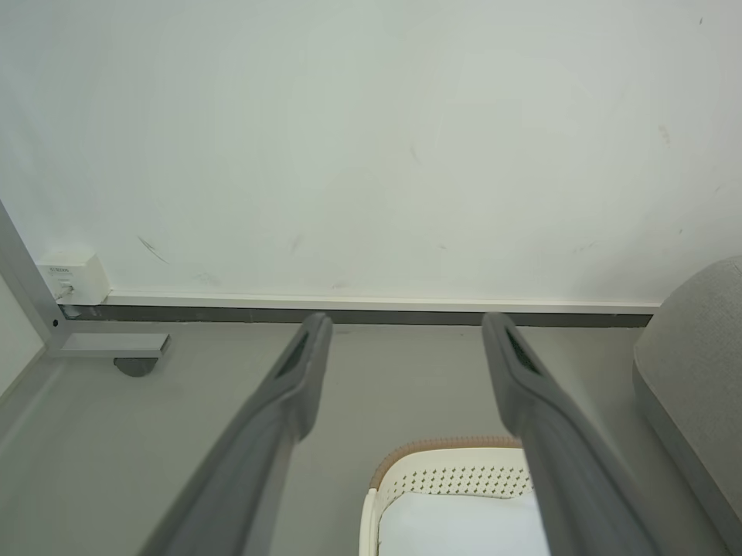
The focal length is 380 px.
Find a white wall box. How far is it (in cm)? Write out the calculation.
Location: (74, 279)
Endpoints: (62, 249), (89, 304)
Apparent size = sqrt((89 - 62)**2 + (304 - 249)**2) = 61 px
True size ~ 10.9 cm
Depth = focal length * true size / apparent size = 380 * 10.9 / 61 = 67.9 cm
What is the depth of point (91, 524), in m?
0.480
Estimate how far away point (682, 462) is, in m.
0.562
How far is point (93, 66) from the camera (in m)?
0.520
